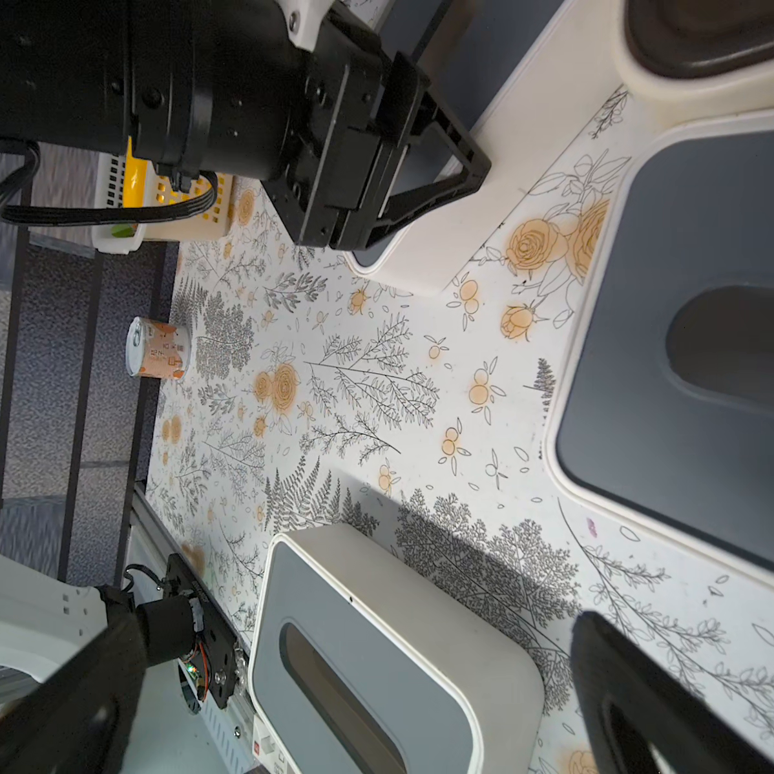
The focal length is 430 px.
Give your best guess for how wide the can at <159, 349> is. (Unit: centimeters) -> 8.7 cm
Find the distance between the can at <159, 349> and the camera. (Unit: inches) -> 22.6 in
